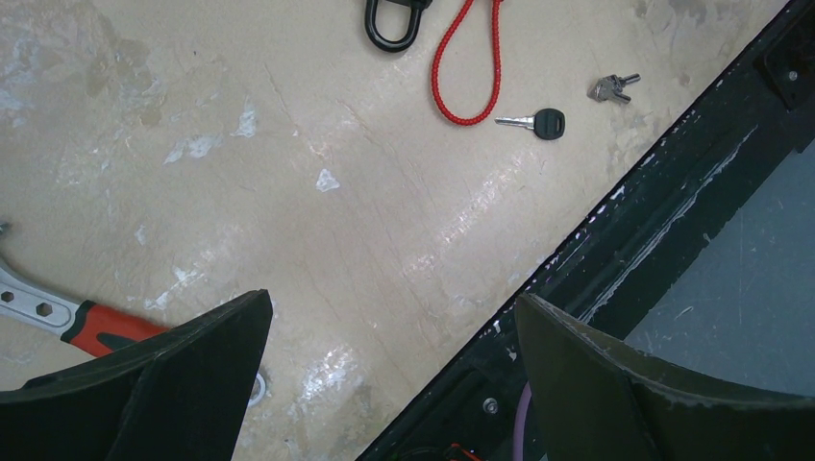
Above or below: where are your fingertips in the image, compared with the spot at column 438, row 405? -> Above.
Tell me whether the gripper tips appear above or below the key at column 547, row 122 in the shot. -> Below.
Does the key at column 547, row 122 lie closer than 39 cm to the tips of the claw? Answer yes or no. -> Yes.
